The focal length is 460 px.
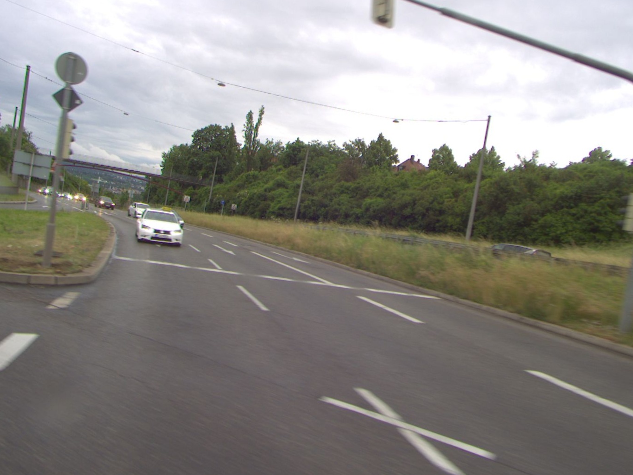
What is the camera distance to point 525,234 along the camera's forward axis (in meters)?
35.5

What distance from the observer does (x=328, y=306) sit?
10.2m

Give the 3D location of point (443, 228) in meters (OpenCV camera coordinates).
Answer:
(11.95, -0.80, 42.68)

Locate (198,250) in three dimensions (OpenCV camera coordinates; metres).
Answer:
(-5.12, 0.54, 19.95)

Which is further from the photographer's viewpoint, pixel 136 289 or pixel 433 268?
pixel 433 268

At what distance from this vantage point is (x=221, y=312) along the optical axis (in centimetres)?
824

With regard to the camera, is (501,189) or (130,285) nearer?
(130,285)

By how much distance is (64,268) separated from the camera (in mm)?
9695

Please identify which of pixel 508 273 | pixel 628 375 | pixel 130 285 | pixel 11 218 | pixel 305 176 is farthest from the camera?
pixel 305 176

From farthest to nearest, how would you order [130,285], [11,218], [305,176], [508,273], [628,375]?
[305,176], [11,218], [508,273], [130,285], [628,375]

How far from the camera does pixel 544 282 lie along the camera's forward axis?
1166 centimetres

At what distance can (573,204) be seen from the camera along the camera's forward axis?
33.0m

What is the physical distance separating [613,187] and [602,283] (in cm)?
2492

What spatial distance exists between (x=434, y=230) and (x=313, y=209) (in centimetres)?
1962

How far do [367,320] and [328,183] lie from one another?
59.9m

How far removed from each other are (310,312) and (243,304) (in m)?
1.37

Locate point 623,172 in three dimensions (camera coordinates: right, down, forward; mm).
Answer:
(21614, -4415, 31801)

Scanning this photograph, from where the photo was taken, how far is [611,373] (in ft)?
23.4

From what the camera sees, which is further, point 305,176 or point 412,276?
point 305,176

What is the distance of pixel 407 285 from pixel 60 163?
37.2 ft

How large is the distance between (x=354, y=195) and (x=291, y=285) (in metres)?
48.5

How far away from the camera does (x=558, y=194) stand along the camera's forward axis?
3419 cm

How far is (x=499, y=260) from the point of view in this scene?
16079mm
